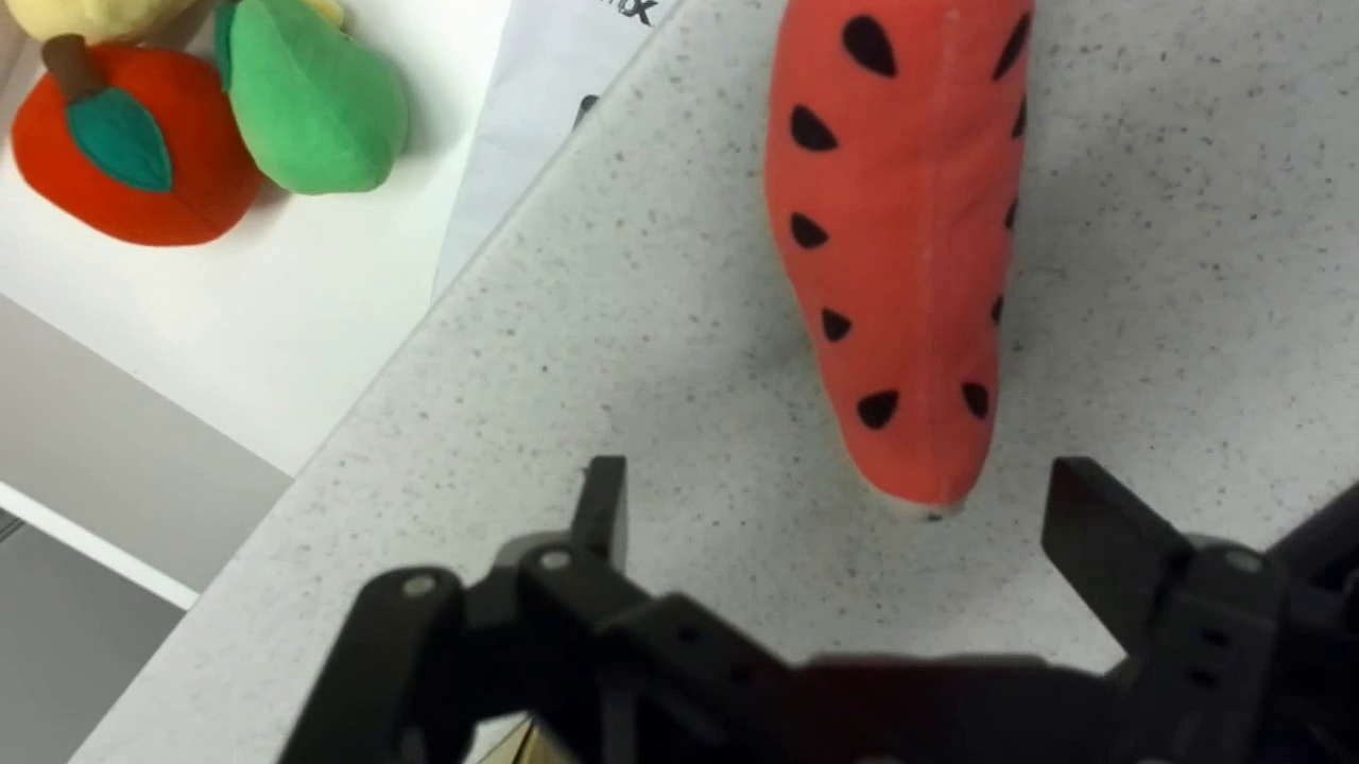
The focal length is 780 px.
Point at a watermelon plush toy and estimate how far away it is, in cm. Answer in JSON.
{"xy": [894, 157], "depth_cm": 14.1}
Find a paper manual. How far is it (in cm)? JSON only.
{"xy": [573, 38], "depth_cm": 32.4}
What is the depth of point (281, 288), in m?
0.385
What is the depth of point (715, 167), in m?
0.193
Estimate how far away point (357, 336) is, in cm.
39.5
